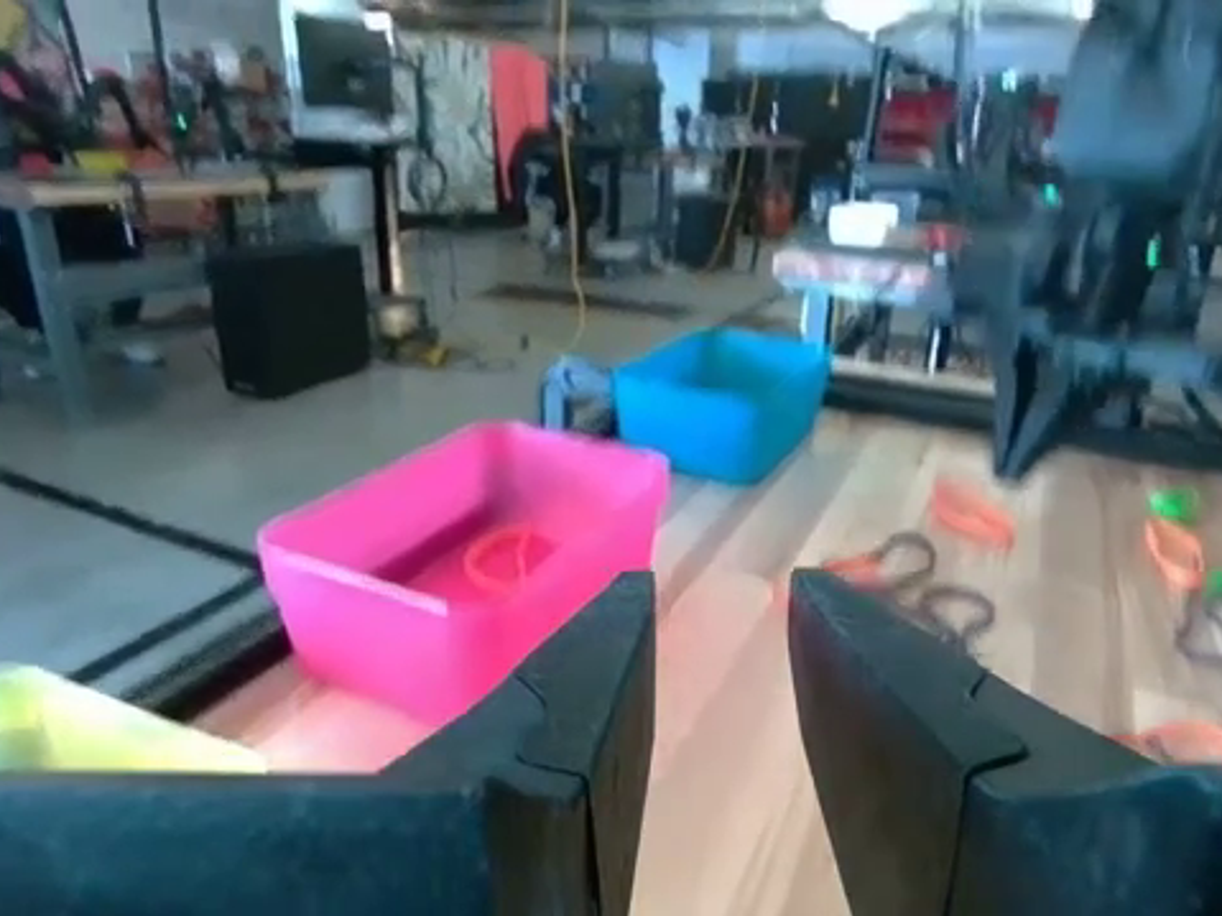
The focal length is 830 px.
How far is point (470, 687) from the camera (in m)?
0.327
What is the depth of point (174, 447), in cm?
283.6
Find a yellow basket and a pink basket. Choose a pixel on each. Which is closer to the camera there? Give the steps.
Yellow basket: at (6, 718), depth ≈ 25.2 cm
Pink basket: at (437, 565), depth ≈ 46.3 cm
Depths: 25.2 < 46.3
Answer: yellow basket
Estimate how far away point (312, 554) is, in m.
0.384
